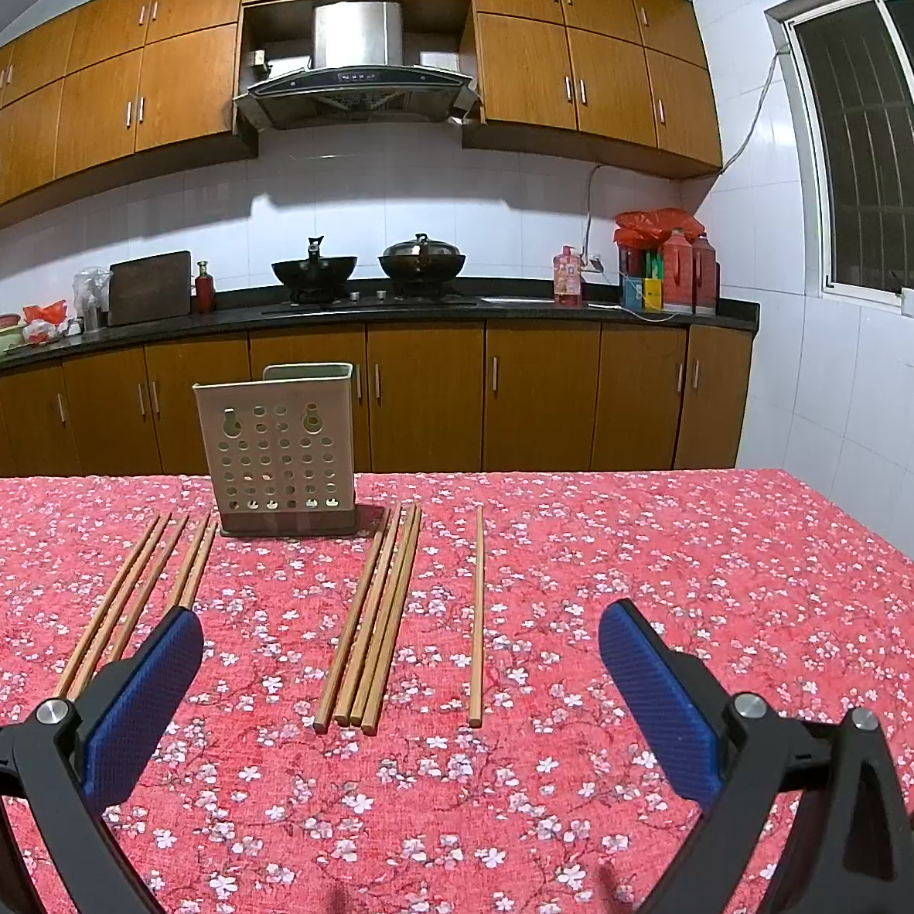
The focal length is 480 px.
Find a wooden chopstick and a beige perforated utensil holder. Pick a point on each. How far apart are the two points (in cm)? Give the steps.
Wooden chopstick: pixel (108, 598), depth ≈ 31.6 cm
Beige perforated utensil holder: pixel (276, 434), depth ≈ 38.5 cm
Difference across the image ≈ 18.3 cm
Depth difference = 38.5 - 31.6 = 6.9 cm
Straight-line distance = sqrt(difference across the image^2 + depth difference^2) = sqrt(18.3^2 + 6.9^2) = 19.6 cm
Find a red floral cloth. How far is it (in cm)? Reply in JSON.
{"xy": [434, 842], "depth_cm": 16.3}
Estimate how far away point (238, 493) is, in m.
0.407
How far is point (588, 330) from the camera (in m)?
1.480
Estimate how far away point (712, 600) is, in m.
0.304
